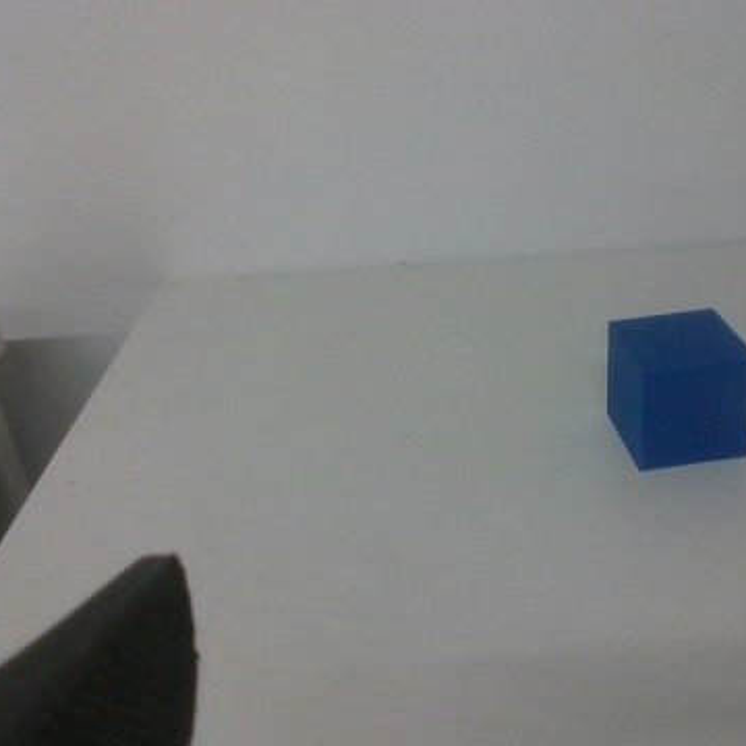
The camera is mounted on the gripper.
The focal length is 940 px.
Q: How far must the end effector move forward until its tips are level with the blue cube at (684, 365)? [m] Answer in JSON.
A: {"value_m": 0.27}
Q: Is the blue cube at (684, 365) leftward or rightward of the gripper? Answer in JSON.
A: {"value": "right"}
